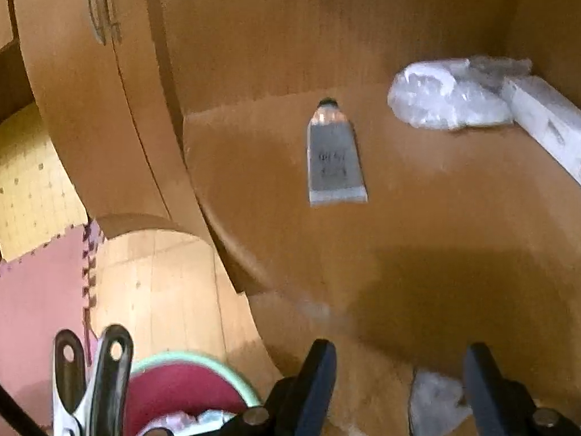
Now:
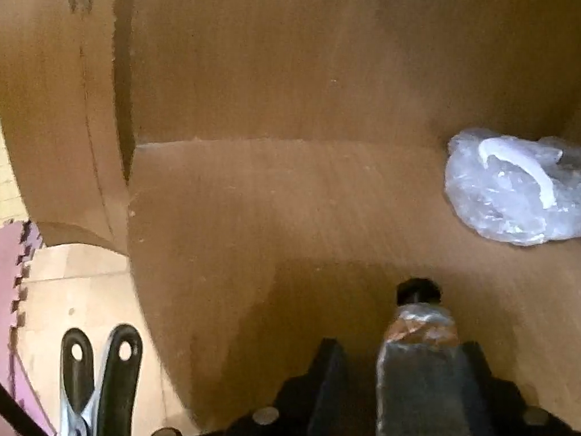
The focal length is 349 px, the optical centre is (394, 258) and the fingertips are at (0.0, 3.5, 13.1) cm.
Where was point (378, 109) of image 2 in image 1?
[340, 62]
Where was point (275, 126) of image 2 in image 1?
[273, 88]
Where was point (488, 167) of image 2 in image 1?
[410, 81]
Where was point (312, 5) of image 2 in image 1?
[276, 6]
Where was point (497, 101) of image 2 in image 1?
[433, 37]
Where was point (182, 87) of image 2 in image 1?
[207, 75]
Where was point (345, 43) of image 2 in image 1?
[305, 24]
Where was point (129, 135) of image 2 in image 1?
[178, 114]
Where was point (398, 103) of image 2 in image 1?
[354, 55]
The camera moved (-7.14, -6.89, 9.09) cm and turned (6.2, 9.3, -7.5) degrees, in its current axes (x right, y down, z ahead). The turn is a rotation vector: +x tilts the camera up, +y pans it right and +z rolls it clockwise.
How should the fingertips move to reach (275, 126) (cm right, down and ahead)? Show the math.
Match in image 1: (273, 88)
Lens distortion: too large to triangulate
Depth by eye ≈ 21.1 cm
Right of the camera ≈ -8.0 cm
Down from the camera ≈ -8.8 cm
From the fingertips = (right, down, depth) - fingertips = (-8.0, -8.8, 21.1) - (0.0, 3.5, 13.1) = (-8.0, -12.3, 8.0) cm
Is that point where the fingertips would close? no
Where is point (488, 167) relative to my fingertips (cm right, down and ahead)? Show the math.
Match in image 1: (410, 81)
Lens distortion: noticeable, but triangulation still works here
Corrected for the turn = (410, 81) rotated by (-6.2, -9.3, 7.5) degrees = (373, 126)
Shift in x = 373 - 488 = -115 px
Pixels from centre = 373 - 394 = -21 px
Depth = (focal length · move right - pixels from centre · move ahead) / shift = (349 · (-7.14) - (-21) · 9.09) / (-115) = (-2491.86 - (-190.89)) / (-115) = -2300.97 / (-115) = 20.0 cm
Right of the camera ≈ 5.6 cm
Down from the camera ≈ -5.5 cm
From the fingertips = (right, down, depth) - fingertips = (5.6, -5.5, 20.0) - (0.0, 3.5, 13.1) = (5.6, -9.0, 6.9) cm
Is that point where the fingertips would close? no
